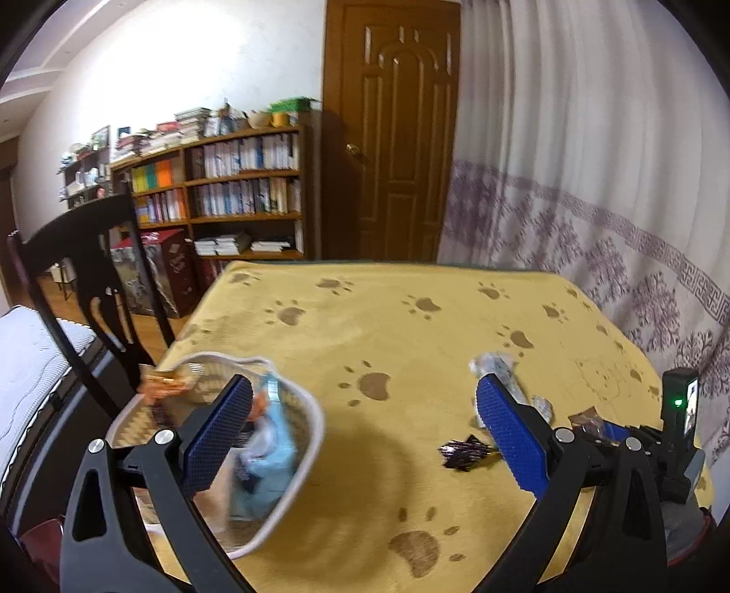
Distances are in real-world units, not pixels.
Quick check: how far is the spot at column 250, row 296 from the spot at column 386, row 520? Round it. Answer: Roughly 0.38 m.
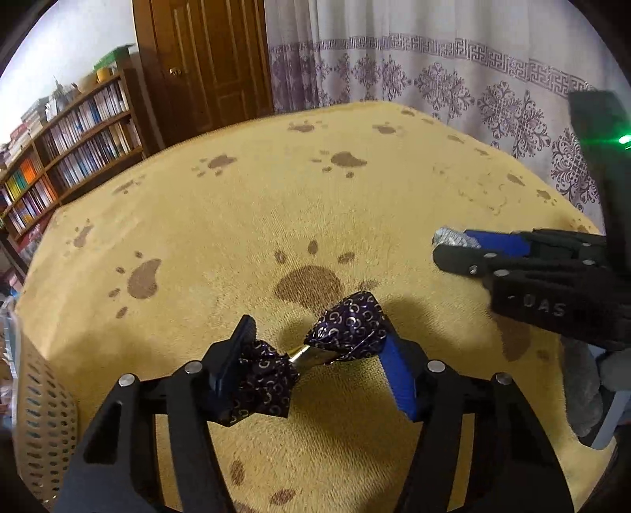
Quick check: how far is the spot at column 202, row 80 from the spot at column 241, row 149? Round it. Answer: Roughly 1.39 m.
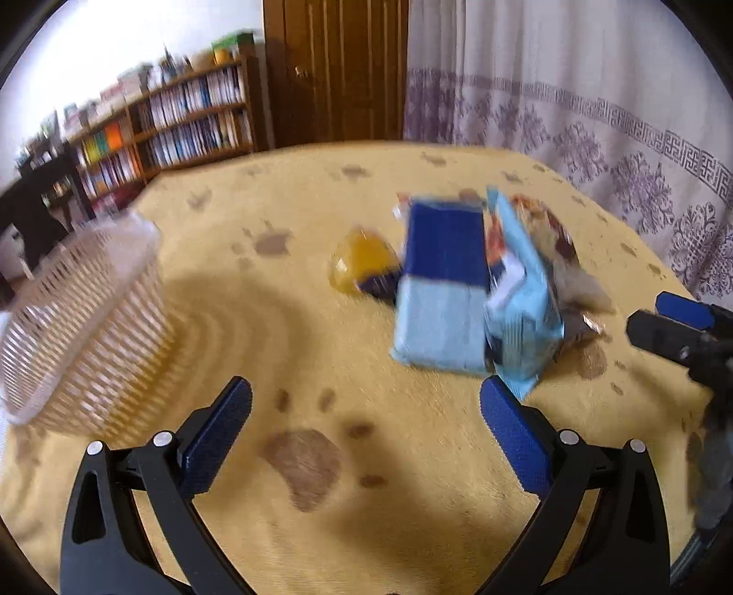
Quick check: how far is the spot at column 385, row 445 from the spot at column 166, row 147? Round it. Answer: Roughly 1.93 m.
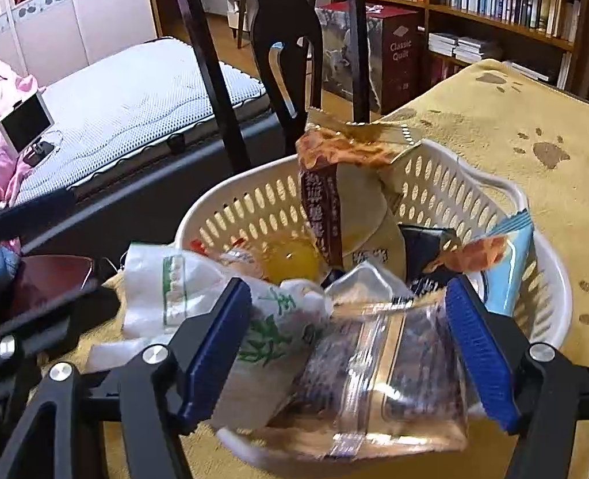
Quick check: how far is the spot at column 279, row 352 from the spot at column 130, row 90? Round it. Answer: Roughly 1.72 m.
